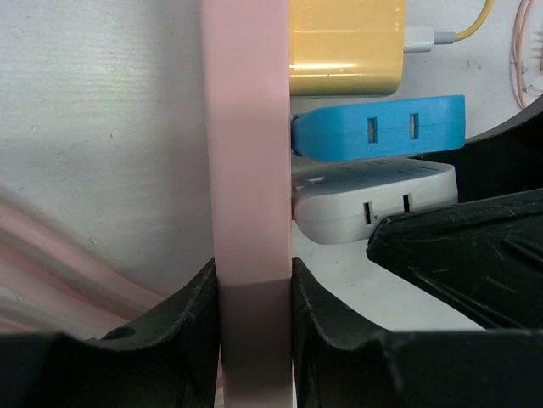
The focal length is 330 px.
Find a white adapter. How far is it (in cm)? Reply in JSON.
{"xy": [340, 201], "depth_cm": 10.0}
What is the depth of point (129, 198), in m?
0.141
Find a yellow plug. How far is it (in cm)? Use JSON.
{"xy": [345, 42], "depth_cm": 11.4}
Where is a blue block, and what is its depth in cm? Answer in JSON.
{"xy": [422, 125], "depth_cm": 9.7}
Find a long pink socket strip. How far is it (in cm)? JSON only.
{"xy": [129, 299], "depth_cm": 14.8}
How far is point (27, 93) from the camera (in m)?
0.117
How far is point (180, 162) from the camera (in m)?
0.149
